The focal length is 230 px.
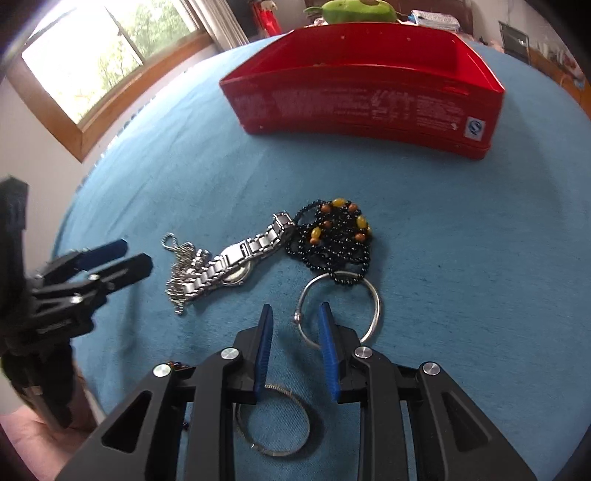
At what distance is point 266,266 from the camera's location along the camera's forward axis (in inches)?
5.84

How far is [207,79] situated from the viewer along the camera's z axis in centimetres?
40.5

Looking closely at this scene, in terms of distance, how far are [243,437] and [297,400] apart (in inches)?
1.85

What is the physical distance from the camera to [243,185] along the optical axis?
0.607 feet

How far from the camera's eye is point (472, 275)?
105 millimetres

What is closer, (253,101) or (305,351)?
(305,351)

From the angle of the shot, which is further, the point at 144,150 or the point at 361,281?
the point at 144,150

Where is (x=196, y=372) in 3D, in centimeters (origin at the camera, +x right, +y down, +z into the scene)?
(-3.5, 4.3, 6.7)

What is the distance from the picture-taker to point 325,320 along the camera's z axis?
102 mm

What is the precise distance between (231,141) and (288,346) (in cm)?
21.2

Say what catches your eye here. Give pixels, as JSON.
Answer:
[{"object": "thin metal ring", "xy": [307, 422]}, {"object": "silver bangle", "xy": [377, 302]}]

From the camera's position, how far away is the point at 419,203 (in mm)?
134

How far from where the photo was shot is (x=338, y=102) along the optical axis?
14.9 cm

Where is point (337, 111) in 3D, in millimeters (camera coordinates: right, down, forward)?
(34, -115, 157)

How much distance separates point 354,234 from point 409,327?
6.3 centimetres

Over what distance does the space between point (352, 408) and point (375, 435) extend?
72 millimetres

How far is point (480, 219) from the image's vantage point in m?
0.12

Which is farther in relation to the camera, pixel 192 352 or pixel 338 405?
pixel 192 352
